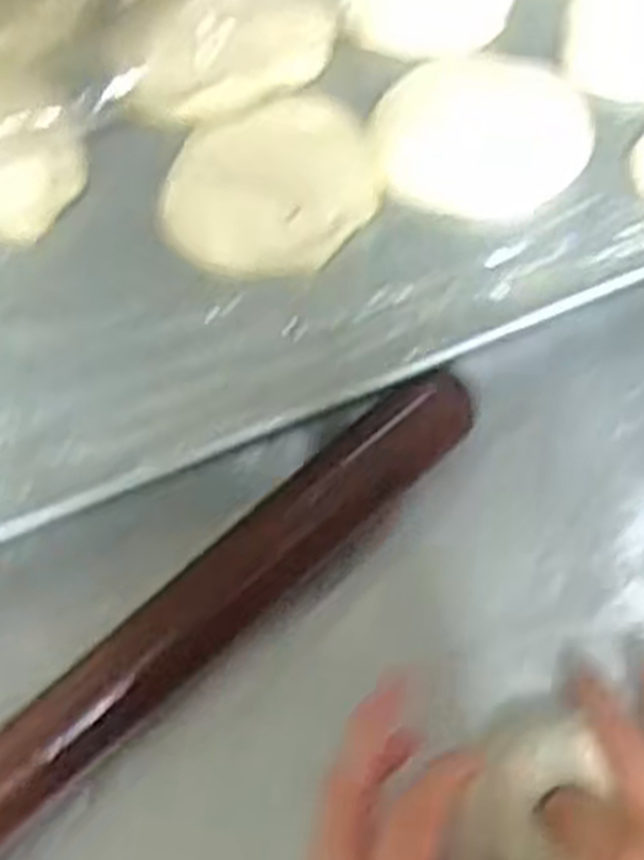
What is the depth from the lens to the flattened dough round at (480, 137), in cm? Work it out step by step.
Opposite edges: (369, 137), (594, 137)
True size parallel to the image plane ≈ 12.2 cm
Size in the image = 594 - 369 = 225 px
Focal length ≈ 1110 px
Distance from the camera = focal length * true size / size in the image = 1110 * 12.2 / 225 = 60.2 cm
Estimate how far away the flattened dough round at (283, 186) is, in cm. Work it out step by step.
Opposite edges: (160, 191), (382, 191)
True size parallel to the image plane ≈ 11.4 cm
Size in the image = 382 - 160 = 222 px
Distance from the camera = focal length * true size / size in the image = 1110 * 11.4 / 222 = 57.0 cm
